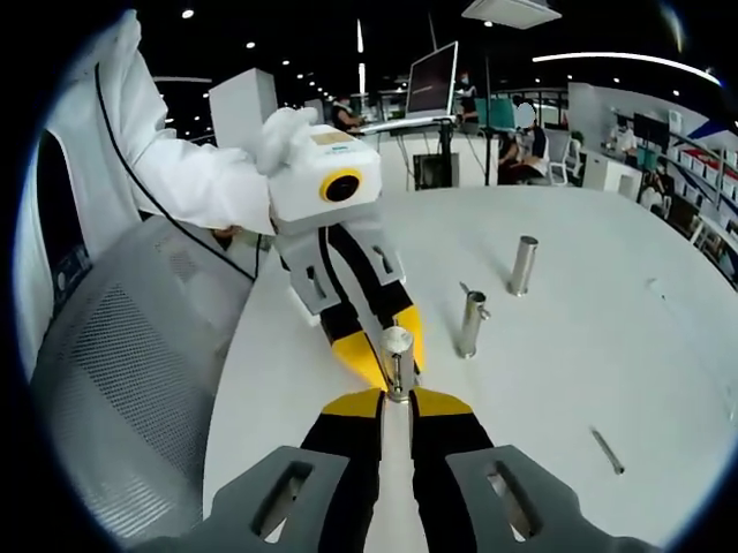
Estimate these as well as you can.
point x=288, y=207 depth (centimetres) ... 13.8
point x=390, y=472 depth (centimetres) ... 12.3
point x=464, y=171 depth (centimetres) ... 195.5
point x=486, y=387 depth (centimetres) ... 16.5
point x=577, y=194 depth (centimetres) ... 53.4
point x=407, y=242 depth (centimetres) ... 35.6
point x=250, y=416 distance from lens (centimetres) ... 15.8
